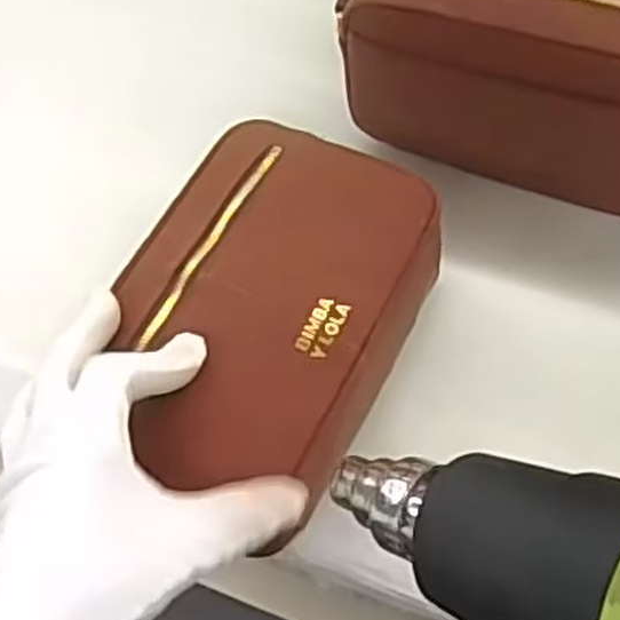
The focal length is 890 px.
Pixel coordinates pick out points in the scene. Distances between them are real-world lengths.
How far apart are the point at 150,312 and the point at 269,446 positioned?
0.084 m

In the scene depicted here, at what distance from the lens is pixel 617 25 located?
378 mm

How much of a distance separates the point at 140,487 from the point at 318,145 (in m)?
0.187

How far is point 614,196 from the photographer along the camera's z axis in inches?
17.44

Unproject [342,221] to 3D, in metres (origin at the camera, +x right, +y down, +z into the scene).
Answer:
(0.015, -0.041, 0.408)

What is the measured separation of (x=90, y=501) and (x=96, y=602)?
0.036 meters

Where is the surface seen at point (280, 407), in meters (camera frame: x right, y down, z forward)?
(-0.012, 0.041, 0.377)

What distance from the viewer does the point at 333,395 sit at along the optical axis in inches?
14.93

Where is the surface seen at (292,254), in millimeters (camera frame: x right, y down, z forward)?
(-8, -25, 403)

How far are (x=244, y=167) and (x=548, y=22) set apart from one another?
154mm

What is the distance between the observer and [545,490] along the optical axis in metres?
0.265

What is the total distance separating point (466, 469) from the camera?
0.952 ft

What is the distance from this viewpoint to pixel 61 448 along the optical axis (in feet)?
1.120

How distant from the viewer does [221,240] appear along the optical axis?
1.355 feet

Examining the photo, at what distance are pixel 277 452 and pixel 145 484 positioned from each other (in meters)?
0.058

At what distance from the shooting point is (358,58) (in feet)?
1.443

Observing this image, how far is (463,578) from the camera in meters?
0.267
